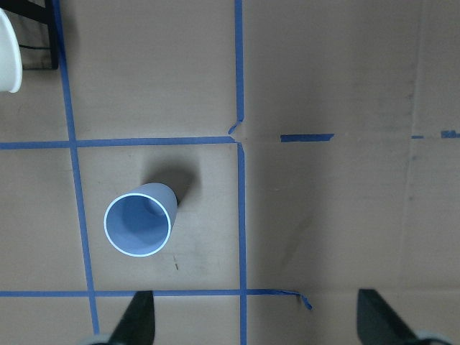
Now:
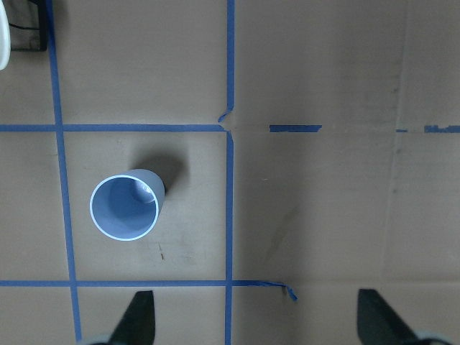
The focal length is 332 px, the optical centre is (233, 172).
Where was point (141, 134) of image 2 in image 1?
[153, 147]
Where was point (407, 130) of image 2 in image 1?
[423, 136]
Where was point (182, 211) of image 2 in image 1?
[195, 222]
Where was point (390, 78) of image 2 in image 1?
[404, 84]
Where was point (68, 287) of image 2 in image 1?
[86, 297]
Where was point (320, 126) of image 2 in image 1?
[332, 135]
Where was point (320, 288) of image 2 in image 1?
[336, 297]
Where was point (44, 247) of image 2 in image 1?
[62, 259]
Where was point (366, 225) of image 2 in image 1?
[382, 233]
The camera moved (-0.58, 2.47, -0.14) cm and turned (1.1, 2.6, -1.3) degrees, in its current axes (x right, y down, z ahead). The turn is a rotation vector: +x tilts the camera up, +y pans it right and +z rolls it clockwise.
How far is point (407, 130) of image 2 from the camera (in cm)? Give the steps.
In image 1: (423, 136)
Lens distortion: small
Without the rotation = (423, 136) rotated by (-1.1, -2.6, 1.3) degrees = (404, 147)
Disparity in y = 147 - 130 = 17 px
Pixels from centre = 147 - 172 = -25 px
Depth = (focal length · move down - pixels from centre · move ahead) / disparity = (332 · 2.47 - (-25) · (-0.14)) / 17 = (820.04 - 3.5) / 17 = 816.54 / 17 = 48.0 cm
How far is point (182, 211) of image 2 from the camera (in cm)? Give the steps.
In image 1: (195, 222)
Lens distortion: small
Without the rotation = (195, 222) rotated by (-1.1, -2.6, 1.3) degrees = (178, 228)
Disparity in y = 228 - 211 = 17 px
Pixels from centre = 228 - 172 = 56 px
Depth = (focal length · move down - pixels from centre · move ahead) / disparity = (332 · 2.47 - 56 · (-0.14)) / 17 = (820.04 - (-7.84)) / 17 = 827.88 / 17 = 48.7 cm
